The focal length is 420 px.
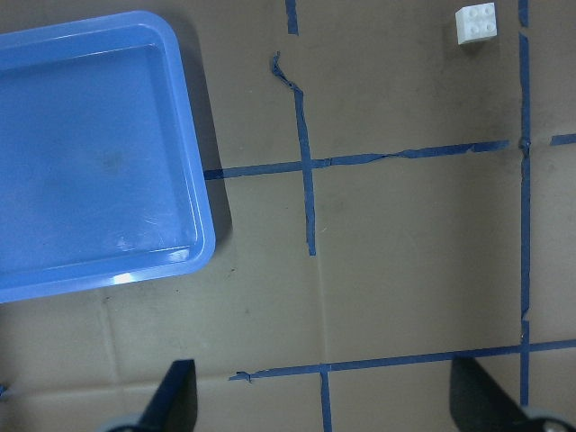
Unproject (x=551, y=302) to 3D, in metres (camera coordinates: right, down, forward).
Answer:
(0.301, 0.100, 0.480)

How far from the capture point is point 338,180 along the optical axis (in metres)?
0.455

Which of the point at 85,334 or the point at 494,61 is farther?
the point at 85,334

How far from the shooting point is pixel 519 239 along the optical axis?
1.532 ft

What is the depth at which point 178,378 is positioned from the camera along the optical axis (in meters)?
0.130

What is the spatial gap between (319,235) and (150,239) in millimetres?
188

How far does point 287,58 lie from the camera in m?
0.433

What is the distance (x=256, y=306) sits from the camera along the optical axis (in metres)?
0.480

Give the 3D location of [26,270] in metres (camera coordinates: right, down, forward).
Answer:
(-0.299, 0.062, 0.473)

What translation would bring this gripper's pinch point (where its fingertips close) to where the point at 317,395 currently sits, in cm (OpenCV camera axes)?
(2.1, 15.7, 34.0)

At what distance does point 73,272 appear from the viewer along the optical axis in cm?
46.4

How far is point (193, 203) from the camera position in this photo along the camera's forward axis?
0.455 metres

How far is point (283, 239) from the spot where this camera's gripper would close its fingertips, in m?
0.308

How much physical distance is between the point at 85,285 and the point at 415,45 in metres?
0.429

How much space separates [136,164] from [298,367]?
296 mm

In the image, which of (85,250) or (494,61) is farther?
(85,250)

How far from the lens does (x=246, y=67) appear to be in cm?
43.4

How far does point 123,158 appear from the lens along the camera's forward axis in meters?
0.451

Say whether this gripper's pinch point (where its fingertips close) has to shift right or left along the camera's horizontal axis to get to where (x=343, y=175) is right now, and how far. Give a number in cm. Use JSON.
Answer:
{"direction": "right", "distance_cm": 4.6}

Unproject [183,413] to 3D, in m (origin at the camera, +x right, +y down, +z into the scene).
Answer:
(-0.033, 0.061, 0.129)

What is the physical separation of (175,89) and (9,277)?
289 millimetres

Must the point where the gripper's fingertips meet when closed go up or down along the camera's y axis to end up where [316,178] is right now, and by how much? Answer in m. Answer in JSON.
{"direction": "up", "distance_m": 0.098}

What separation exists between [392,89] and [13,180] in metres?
0.421

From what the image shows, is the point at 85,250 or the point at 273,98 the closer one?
the point at 273,98

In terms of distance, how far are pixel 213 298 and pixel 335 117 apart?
243mm
